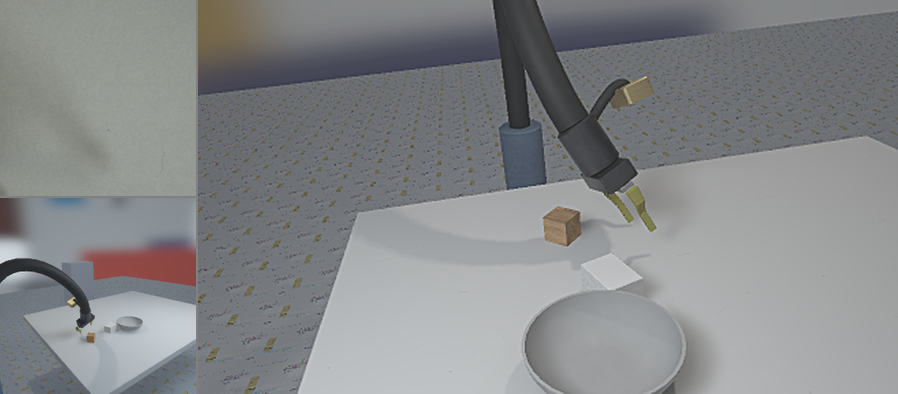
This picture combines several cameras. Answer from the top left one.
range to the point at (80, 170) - 17.1 centimetres
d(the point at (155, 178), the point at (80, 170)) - 5.0 centimetres
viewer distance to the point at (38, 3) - 19.2 centimetres
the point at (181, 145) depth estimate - 20.0 centimetres
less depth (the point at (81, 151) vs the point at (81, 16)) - The point at (81, 151)
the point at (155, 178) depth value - 18.7 centimetres
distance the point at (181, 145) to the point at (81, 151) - 7.1 centimetres
